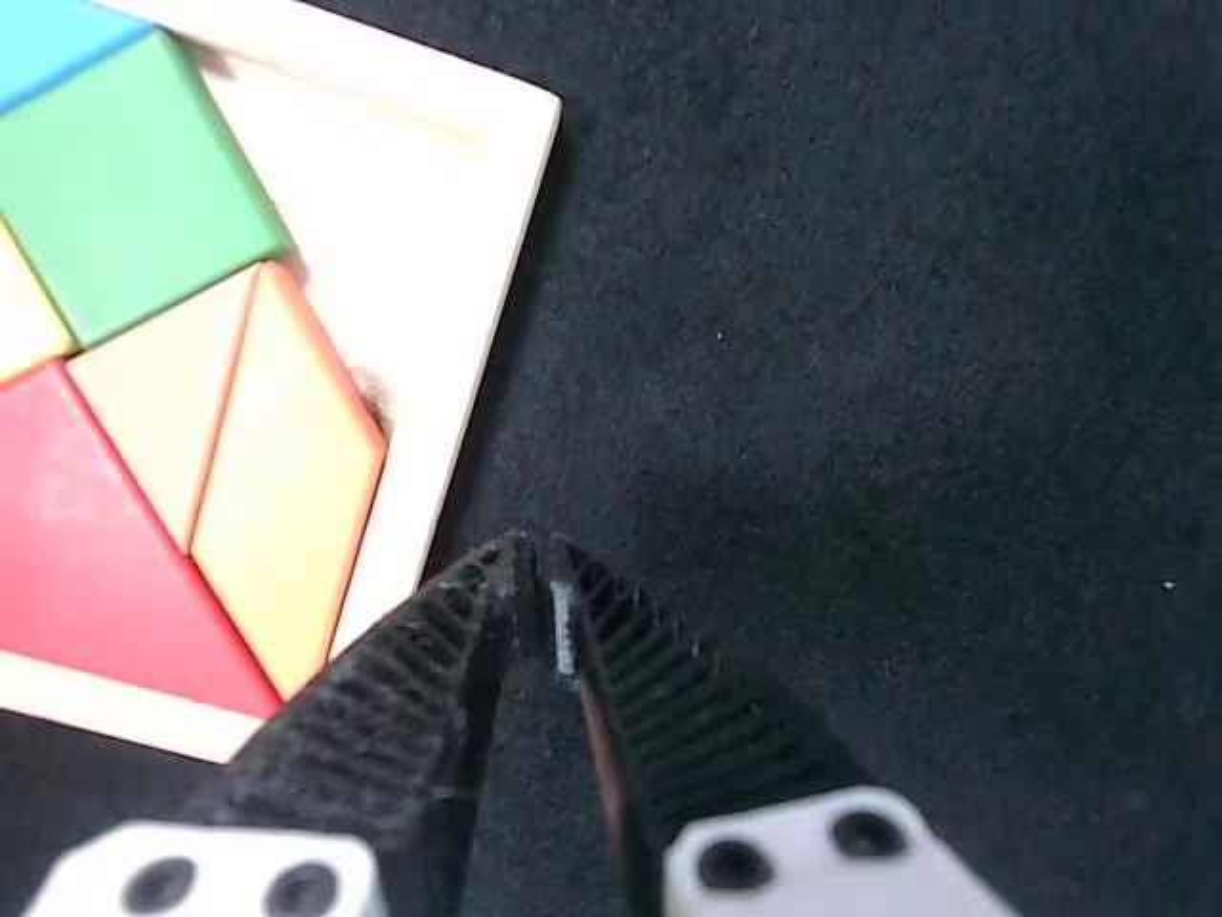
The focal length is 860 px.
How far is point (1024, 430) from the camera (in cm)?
15.9
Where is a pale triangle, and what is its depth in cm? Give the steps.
Position in the image: (155, 383)
Endpoints: (70, 373), (222, 411)
Size in the image = √((222 − 70)² + (411 − 373)²) = 157 px
Physical size ≈ 2.4 cm
Depth = focal length × physical size / size in the image = 860 × 2.4 / 157 = 13.1 cm
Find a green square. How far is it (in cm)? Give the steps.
Position in the image: (134, 199)
Endpoints: (66, 80), (184, 294)
Size in the image = √((184 − 66)² + (294 − 80)²) = 244 px
Physical size ≈ 3.6 cm
Depth = focal length × physical size / size in the image = 860 × 3.6 / 244 = 12.7 cm
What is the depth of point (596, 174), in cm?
14.8
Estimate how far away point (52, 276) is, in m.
0.14
